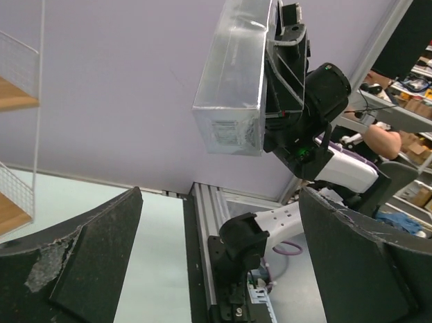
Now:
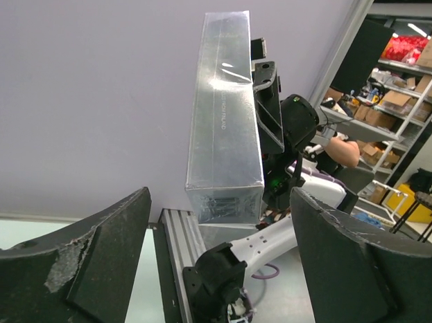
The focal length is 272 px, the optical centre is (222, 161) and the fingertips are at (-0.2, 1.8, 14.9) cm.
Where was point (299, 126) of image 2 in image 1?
[330, 94]
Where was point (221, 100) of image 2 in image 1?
[235, 43]
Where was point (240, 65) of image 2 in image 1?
[259, 15]
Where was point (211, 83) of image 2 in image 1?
[229, 29]
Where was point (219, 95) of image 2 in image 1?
[234, 39]
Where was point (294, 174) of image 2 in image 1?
[321, 144]
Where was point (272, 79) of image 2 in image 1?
[298, 39]
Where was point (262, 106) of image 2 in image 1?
[284, 62]
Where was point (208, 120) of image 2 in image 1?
[220, 58]
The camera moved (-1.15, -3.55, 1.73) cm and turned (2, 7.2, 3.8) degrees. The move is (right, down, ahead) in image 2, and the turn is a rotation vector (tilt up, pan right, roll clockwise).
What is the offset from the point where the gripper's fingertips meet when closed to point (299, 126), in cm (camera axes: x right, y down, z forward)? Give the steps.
Same point in image 1: (330, 94)
Lens distortion: small
With the camera's turn undone = (330, 94) rotated by (-2, -7.2, -3.8) degrees = (287, 101)
Shift in y = 101 - 126 = -25 px
Pixels from centre = 101 - 161 = -60 px
Depth = (focal length * move down - pixels from centre * move ahead) / shift = (272 * (-3.55) - (-60) * 1.73) / (-25) = (-965.6 - (-103.8)) / (-25) = -861.8 / (-25) = 34.5 cm
Right of the camera = (x - centre x) * depth / focal length = (299 - 222) * 34.5 / 272 = 9.8 cm
Down from the camera = (y - centre y) * depth / focal length = (126 - 161) * 34.5 / 272 = -4.4 cm
Offset = (right, down, depth) - fingertips = (9.8, -4.4, 34.5) - (-0.2, 1.8, 14.9) = (10.0, -6.2, 19.6) cm
If I closed now, would that point be between the fingertips? no
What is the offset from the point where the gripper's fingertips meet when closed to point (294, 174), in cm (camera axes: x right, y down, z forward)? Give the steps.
Same point in image 1: (321, 144)
Lens distortion: small
With the camera's turn undone = (321, 144) rotated by (-2, -7.2, -3.8) degrees = (283, 149)
Shift in y = 149 - 174 = -25 px
Pixels from centre = 149 - 161 = -12 px
Depth = (focal length * move down - pixels from centre * move ahead) / shift = (272 * (-3.55) - (-12) * 1.73) / (-25) = (-965.6 - (-20.76)) / (-25) = -944.84 / (-25) = 37.8 cm
Right of the camera = (x - centre x) * depth / focal length = (294 - 222) * 37.8 / 272 = 10.0 cm
Down from the camera = (y - centre y) * depth / focal length = (174 - 161) * 37.8 / 272 = 1.8 cm
Offset = (right, down, depth) - fingertips = (10.0, 1.8, 37.8) - (-0.2, 1.8, 14.9) = (10.2, 0.0, 22.9) cm
If I closed now, would that point be between the fingertips? no
